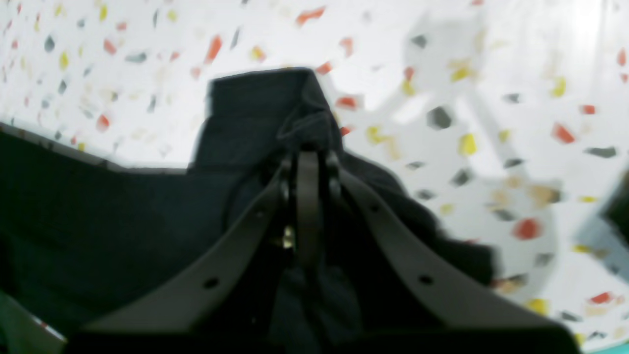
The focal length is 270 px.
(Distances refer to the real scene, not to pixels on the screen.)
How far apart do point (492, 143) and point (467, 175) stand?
0.024 m

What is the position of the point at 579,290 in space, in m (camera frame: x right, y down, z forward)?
(0.165, 0.071, 0.165)

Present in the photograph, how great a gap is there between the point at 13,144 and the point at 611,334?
0.457 metres

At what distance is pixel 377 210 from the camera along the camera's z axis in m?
0.082

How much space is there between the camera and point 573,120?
0.156m

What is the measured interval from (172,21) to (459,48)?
194mm

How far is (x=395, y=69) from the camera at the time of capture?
170mm

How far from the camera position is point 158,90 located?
20.0 centimetres

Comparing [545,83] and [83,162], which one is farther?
[83,162]

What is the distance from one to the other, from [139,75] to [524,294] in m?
0.308

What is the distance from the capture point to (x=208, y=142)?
183 millimetres

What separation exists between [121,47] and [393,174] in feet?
0.724

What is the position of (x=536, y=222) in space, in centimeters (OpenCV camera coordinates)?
(13.7, 2.8, 16.6)

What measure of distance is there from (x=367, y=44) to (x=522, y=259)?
6.63 inches

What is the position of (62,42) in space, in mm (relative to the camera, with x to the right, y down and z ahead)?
(-199, -107, 209)

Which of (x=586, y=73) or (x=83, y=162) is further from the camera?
(x=83, y=162)

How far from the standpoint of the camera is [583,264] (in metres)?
0.164

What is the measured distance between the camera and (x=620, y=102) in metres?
0.148

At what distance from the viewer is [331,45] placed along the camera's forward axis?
0.174 m

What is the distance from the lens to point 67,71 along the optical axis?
21.2 cm
